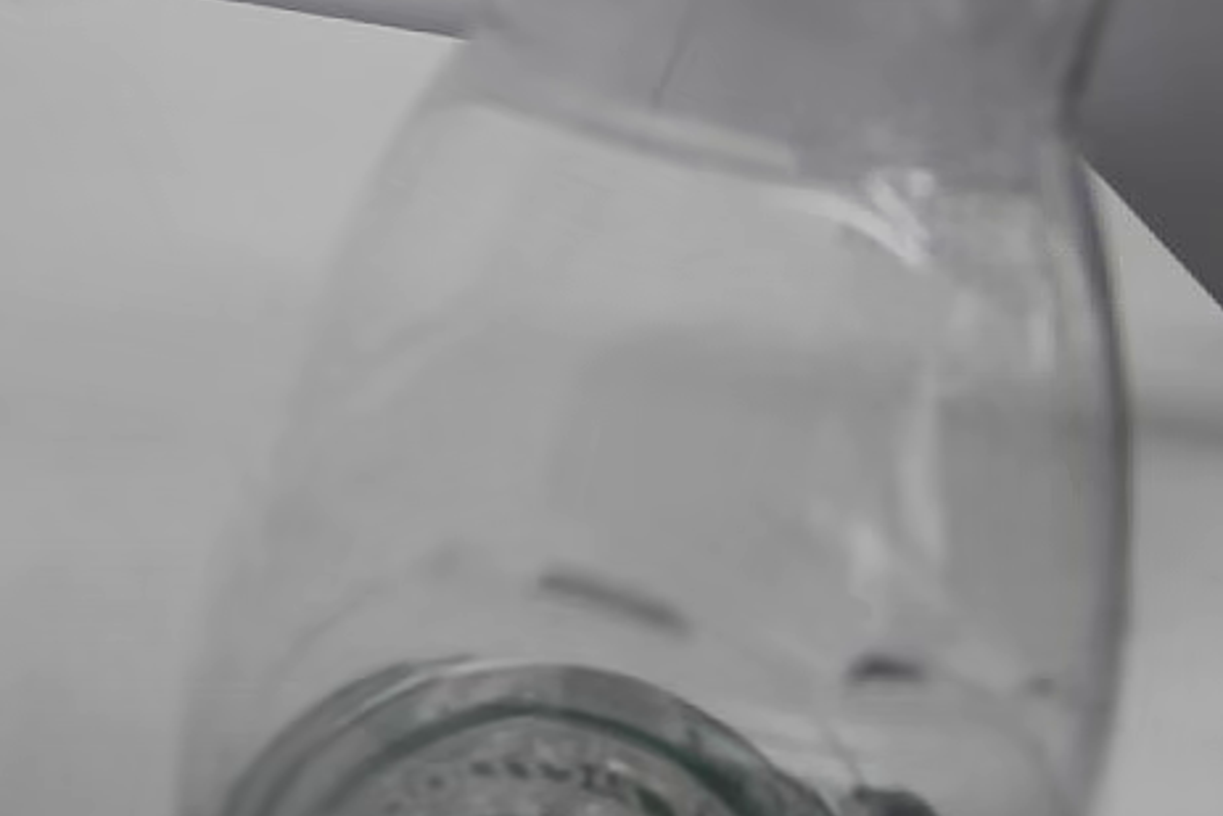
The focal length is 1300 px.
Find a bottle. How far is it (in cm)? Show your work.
Position in the image: (743, 444)
Edges: (231, 551), (1126, 551)
Apparent size = 1126 - 231 = 895 px
Real size ≈ 20.9 cm
Depth = focal length * real size / apparent size = 1300 * 20.9 / 895 = 30.4 cm
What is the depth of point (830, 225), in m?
0.47
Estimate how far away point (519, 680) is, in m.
0.24
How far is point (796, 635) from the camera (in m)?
0.27
